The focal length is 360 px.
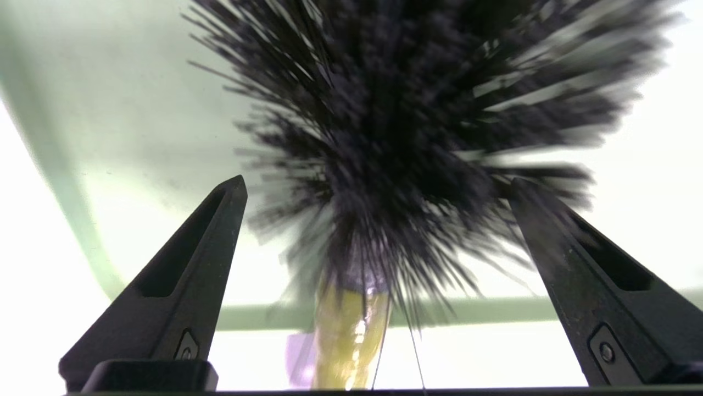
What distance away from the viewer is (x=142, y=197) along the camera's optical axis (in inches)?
5.77

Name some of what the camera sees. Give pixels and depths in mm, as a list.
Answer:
- green tray [137,110]: 131 mm
- brush [407,137]: 118 mm

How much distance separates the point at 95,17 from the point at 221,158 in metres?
0.061

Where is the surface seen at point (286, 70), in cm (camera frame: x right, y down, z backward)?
(-2.2, -4.4, -11.9)

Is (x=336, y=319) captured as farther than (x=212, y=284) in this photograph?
Yes

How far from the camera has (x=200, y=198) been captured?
0.146 metres

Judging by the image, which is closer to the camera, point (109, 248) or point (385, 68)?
point (385, 68)

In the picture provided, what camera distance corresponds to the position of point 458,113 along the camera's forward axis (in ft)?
0.390

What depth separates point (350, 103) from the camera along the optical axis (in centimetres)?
11.5

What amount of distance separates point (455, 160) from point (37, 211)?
177 mm

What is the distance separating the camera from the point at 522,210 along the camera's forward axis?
0.110 m

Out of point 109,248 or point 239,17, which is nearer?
point 239,17

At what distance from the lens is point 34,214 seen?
0.153m

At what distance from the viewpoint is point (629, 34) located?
115 millimetres

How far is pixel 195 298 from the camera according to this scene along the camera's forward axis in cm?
8.2

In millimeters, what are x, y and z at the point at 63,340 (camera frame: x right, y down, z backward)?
(-152, 74, -185)

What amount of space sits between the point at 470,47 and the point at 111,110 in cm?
13.0

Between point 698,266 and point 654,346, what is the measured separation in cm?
13.2
